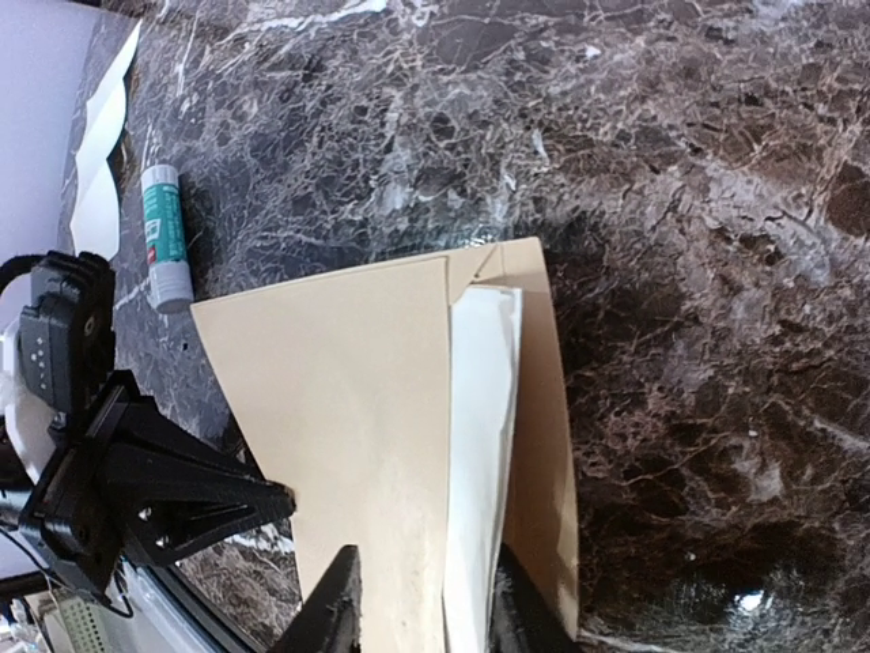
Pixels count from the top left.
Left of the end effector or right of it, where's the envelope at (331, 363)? left
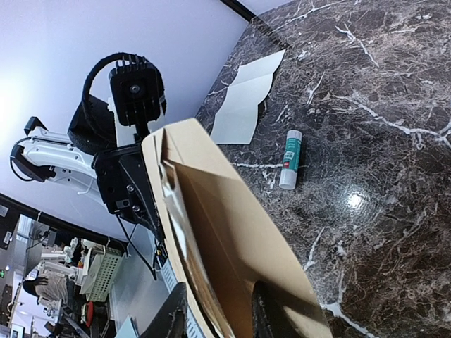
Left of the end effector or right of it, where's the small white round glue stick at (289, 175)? right
